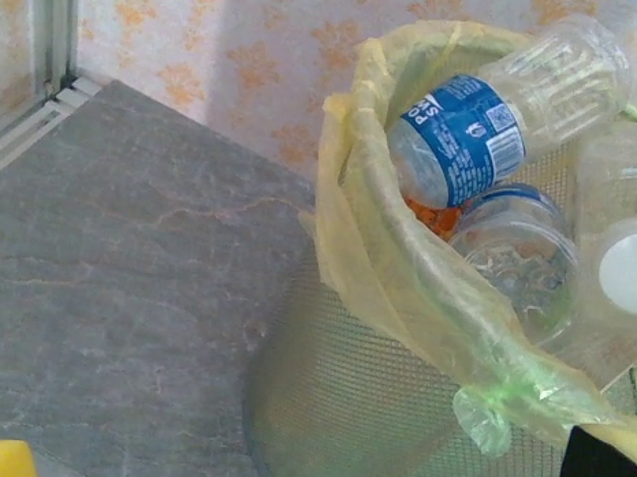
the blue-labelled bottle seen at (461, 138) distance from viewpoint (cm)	28
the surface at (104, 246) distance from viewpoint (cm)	47
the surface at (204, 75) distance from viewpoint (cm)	58
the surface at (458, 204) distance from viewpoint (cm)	29
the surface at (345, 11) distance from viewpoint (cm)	50
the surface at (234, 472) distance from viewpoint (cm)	39
